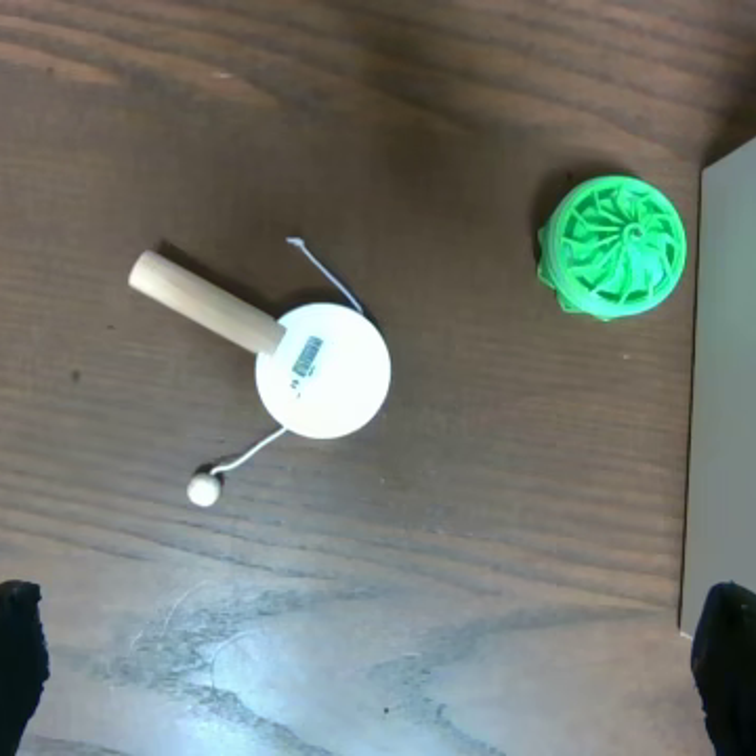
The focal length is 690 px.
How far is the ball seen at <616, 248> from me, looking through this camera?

Approx. 245 mm

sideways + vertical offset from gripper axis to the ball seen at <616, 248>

92 mm right, 7 mm up

